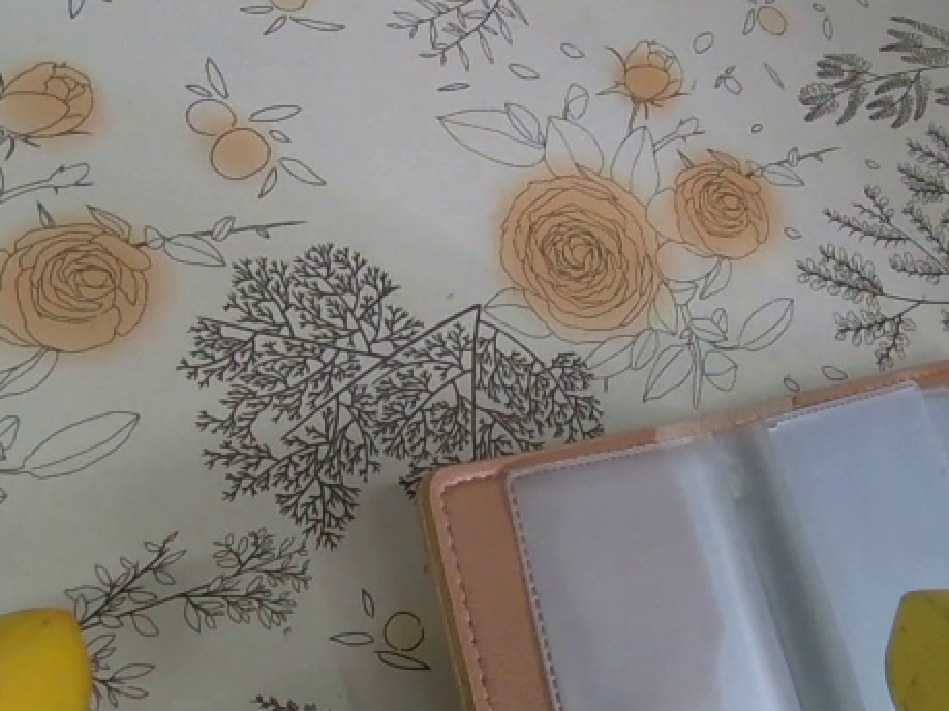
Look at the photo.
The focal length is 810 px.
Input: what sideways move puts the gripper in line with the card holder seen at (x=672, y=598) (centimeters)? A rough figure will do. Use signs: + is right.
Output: 4
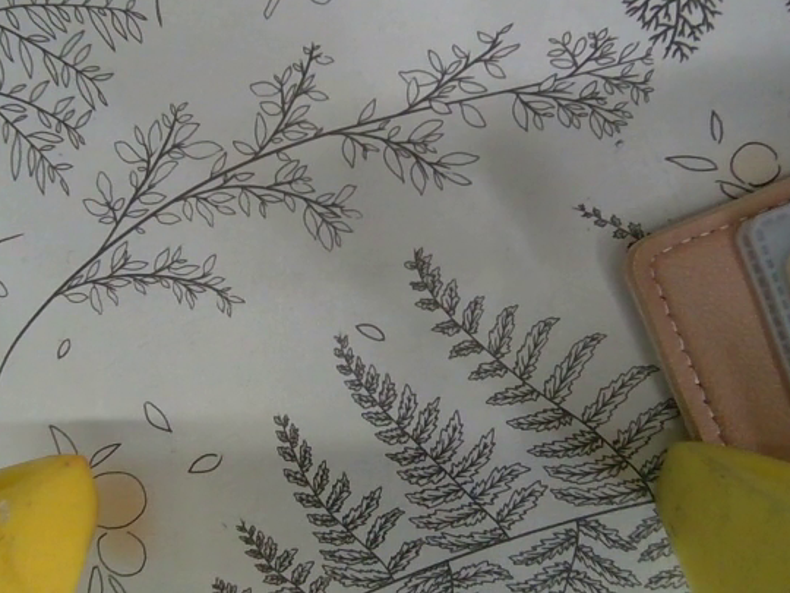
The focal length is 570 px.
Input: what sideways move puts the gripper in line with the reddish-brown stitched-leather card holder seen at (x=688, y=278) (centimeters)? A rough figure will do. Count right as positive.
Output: 5
